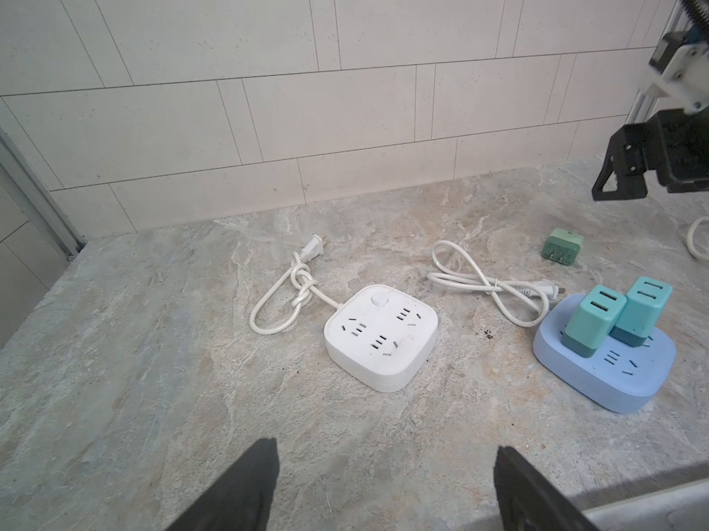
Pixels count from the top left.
If this image were displayed normally, would the blue square socket block at (x=620, y=377) show up on the left or right half? Format: JSON

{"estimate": "right"}

If a hand at the photo's centre reaches for the blue square socket block at (x=620, y=377), does it go right or left? Format: JSON

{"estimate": "right"}

First claim: the teal square plug at (x=561, y=248) is closer to the camera than the blue square socket block at (x=620, y=377). Second claim: the blue square socket block at (x=620, y=377) is closer to the camera than the teal square plug at (x=561, y=248). Which should be rejected, the first claim or the second claim? Format: JSON

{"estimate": "the first claim"}

To place a caption next to the teal square plug at (x=561, y=248) outside the gap between the teal square plug at (x=561, y=248) and the gripper, should it sit to the left or right of the teal square plug at (x=561, y=248)? Format: JSON

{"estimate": "right"}

